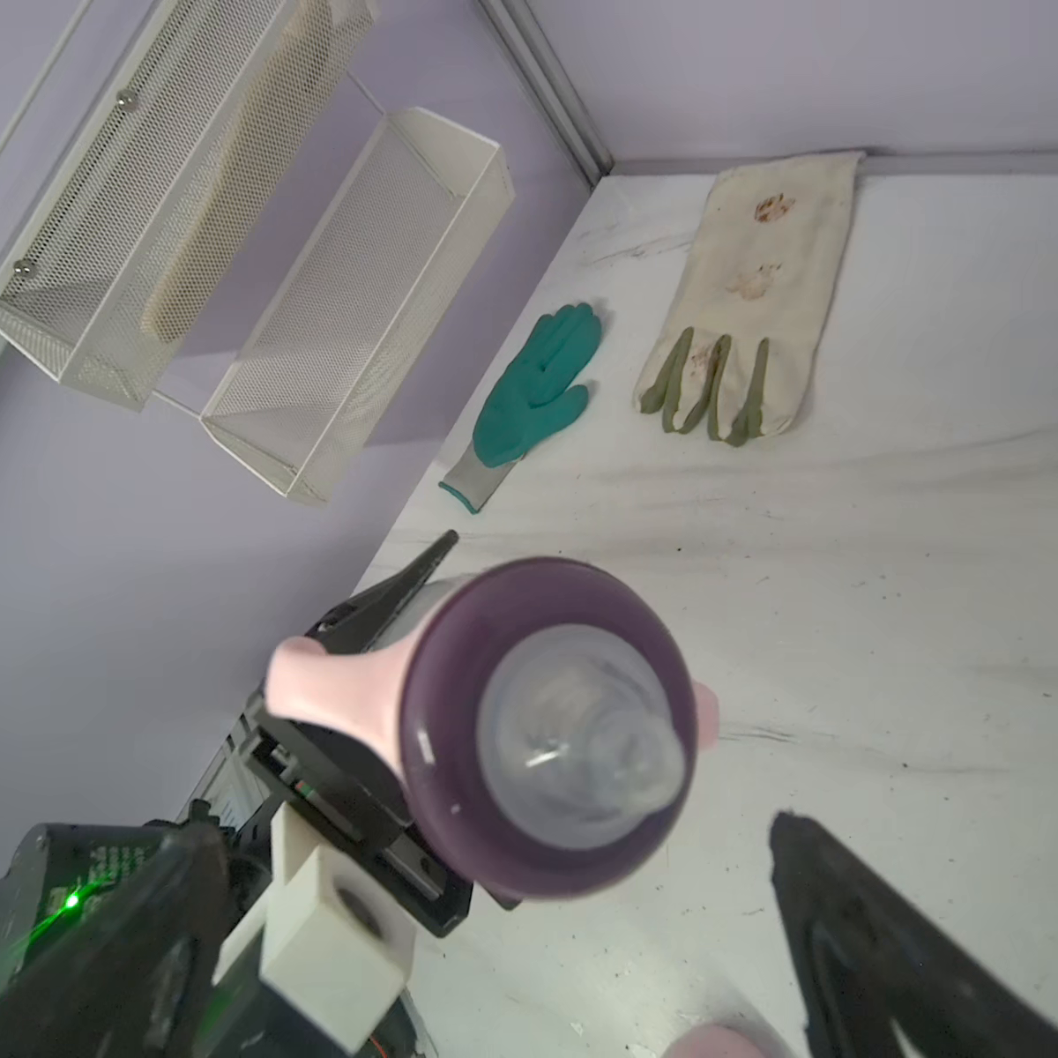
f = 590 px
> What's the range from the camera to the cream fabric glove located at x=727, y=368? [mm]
~479 mm.
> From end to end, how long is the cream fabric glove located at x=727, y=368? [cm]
~24 cm.
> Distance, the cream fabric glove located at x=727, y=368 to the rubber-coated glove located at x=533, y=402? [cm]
~19 cm.
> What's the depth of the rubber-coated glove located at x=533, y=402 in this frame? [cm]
~60 cm.
